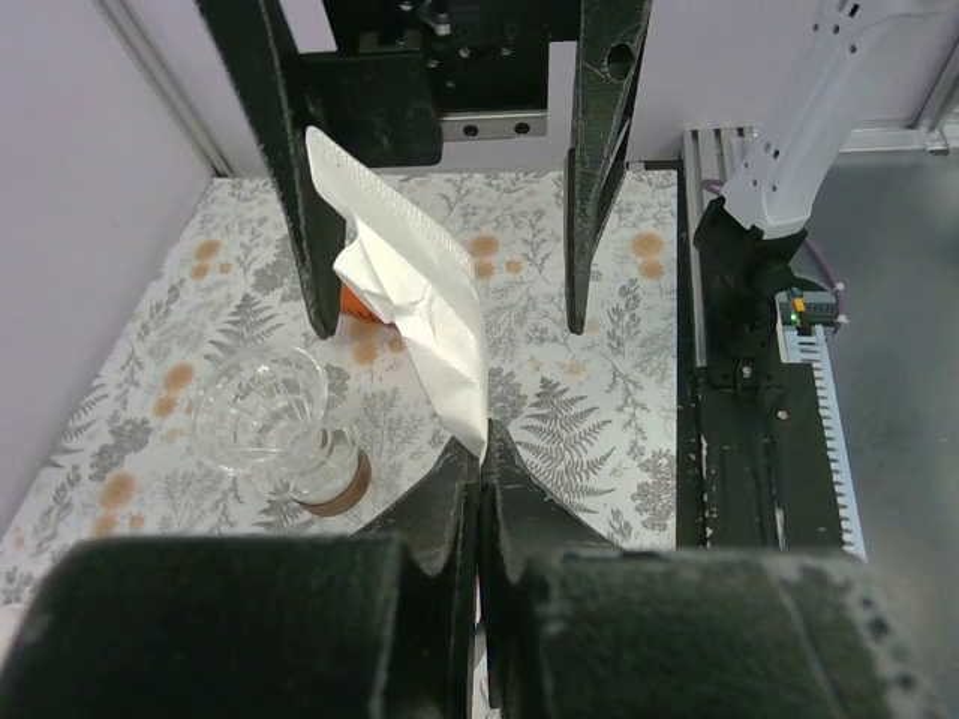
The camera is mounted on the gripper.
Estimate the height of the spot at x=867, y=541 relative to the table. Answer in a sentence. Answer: Relative to the table, the height of the spot at x=867, y=541 is 0 mm.
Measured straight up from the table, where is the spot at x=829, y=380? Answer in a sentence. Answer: The spot at x=829, y=380 is 0 mm above the table.
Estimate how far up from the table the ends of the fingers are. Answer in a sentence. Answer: The tool tip's height over the table is 411 mm.
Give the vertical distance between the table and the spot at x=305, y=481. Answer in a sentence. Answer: Measured up from the table, the spot at x=305, y=481 is at 135 mm.
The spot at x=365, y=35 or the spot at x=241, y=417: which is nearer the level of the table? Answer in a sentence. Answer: The one that's lower is the spot at x=241, y=417.
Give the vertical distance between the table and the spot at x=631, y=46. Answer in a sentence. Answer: Measured up from the table, the spot at x=631, y=46 is at 451 mm.
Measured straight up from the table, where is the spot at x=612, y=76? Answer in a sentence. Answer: Relative to the table, the height of the spot at x=612, y=76 is 446 mm.
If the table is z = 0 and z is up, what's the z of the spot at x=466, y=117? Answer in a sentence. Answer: Measured up from the table, the spot at x=466, y=117 is at 413 mm.
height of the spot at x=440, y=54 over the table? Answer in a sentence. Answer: The spot at x=440, y=54 is 438 mm above the table.
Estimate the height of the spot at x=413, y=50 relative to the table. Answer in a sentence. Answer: The spot at x=413, y=50 is 444 mm above the table.
